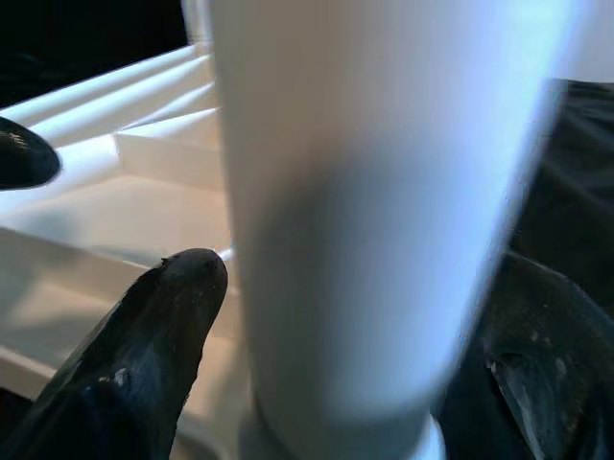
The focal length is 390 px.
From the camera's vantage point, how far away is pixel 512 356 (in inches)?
2.98

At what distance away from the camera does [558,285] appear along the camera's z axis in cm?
7.2

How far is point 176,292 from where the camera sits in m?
0.074

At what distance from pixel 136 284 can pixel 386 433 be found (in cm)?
5.5

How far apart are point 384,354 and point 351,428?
0.056 ft

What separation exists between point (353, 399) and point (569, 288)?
0.045 m

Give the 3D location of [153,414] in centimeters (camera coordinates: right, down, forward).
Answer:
(-2.6, 3.2, 6.5)

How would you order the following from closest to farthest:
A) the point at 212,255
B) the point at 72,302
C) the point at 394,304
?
1. the point at 394,304
2. the point at 212,255
3. the point at 72,302

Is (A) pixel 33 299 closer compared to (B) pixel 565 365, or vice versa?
(B) pixel 565 365

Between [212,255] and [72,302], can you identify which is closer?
[212,255]

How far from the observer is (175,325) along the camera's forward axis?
71mm

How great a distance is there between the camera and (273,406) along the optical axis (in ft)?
0.256

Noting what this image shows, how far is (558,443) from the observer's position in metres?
0.063

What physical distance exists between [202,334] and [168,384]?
0.059 feet

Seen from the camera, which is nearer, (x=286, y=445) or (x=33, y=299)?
(x=286, y=445)

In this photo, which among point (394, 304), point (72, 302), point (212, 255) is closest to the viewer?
point (394, 304)

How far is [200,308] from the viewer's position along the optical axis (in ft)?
0.273

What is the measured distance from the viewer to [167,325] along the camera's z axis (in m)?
0.068

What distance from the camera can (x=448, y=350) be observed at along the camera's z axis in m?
0.078

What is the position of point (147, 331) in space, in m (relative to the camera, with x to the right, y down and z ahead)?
(-0.027, 0.018, 0.064)

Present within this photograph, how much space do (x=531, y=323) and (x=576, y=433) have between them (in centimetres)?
1.8

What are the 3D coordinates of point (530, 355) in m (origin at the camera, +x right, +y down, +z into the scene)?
(0.042, 0.024, 0.072)
